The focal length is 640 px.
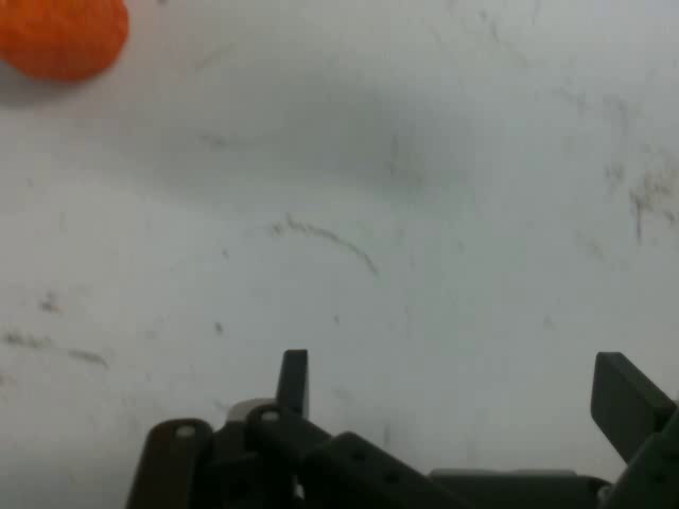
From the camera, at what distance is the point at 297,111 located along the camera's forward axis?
0.981ft

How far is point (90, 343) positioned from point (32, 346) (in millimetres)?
26

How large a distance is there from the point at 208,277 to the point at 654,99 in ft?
0.751

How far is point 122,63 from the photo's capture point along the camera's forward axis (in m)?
0.292

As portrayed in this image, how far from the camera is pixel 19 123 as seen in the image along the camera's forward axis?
29.1 centimetres

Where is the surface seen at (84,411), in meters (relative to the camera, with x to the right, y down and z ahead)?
(-0.121, 0.075, 0.306)

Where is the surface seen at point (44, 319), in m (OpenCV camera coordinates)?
(-0.137, 0.031, 0.300)

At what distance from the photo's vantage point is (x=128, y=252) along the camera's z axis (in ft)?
0.984

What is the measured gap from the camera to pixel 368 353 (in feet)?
1.027

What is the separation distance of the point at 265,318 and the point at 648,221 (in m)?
0.192

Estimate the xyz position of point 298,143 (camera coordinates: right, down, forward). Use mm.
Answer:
(-19, -52, 300)

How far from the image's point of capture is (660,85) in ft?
1.016

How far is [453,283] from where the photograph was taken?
312mm

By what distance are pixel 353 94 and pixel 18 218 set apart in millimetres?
164

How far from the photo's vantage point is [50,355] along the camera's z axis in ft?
0.990

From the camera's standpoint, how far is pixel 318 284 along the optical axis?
0.308 meters

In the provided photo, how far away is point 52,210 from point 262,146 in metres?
0.100

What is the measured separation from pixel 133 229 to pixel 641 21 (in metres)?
0.258
